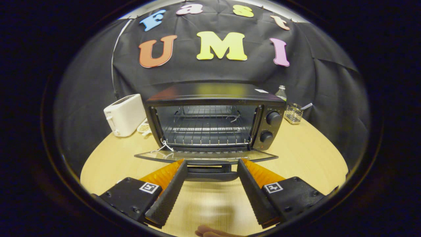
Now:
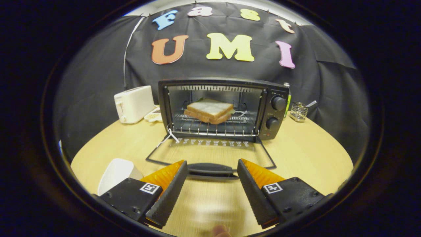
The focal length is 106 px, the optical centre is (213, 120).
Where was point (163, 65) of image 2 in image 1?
[151, 68]
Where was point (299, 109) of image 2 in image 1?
[294, 111]
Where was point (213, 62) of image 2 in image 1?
[204, 62]
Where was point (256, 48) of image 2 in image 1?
[248, 46]
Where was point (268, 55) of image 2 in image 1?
[262, 53]
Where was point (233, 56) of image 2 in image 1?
[225, 56]
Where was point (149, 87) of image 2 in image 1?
[138, 95]
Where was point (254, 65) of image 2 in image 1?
[247, 64]
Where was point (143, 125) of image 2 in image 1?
[138, 138]
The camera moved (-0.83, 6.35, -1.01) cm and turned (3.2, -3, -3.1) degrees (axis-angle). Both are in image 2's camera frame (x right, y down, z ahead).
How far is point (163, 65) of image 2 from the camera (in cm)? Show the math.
In image 1: (151, 68)
Lens distortion: too large to triangulate
Depth by eye ≈ 61.8 cm
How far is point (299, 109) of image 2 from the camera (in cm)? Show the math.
In image 1: (294, 111)
Lens distortion: too large to triangulate
Depth by eye ≈ 42.3 cm
